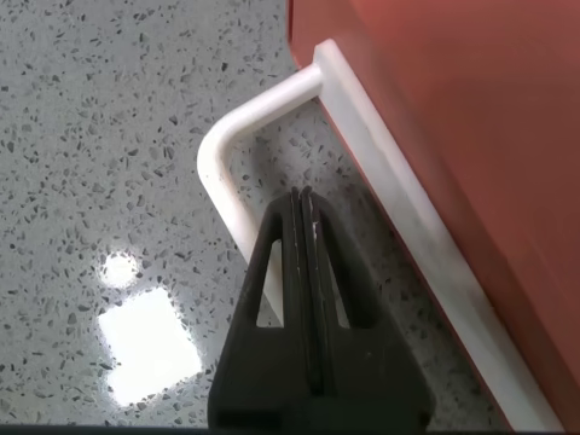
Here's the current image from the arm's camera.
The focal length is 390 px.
Depth of the handle bar @ x=228, y=145 from the viewer? Roughly is fine. Reply in plain English.
It's 5 in away.
How much further away from here is point x=88, y=417 than point x=341, y=412? Roughly is fine. Reply in plain English.
Estimated 4 in.
Is point x=537, y=41 less than 3 in away from where the picture was taken? Yes or no?
no
Not the pixel distance, the real one: how far is the handle bar @ x=228, y=145 from point x=273, y=354? Roughly is fine. Reply in plain English.
3 in
Which of point x=353, y=45 and point x=273, y=354 is at the greater distance from the camera? Reply in plain English.
Point x=353, y=45 is the farther one.
Along the viewing direction, how far away is point x=314, y=361? Roughly is fine. Reply in plain English.
Somewhere near 3 in.
I want to know how far point x=444, y=105 is from point x=341, y=412. Roughly is fine. Reply in plain English.
The distance is about 3 in.
what depth is point x=444, y=105 at
Roughly is fine. Reply in plain English.
Depth: 3 in.
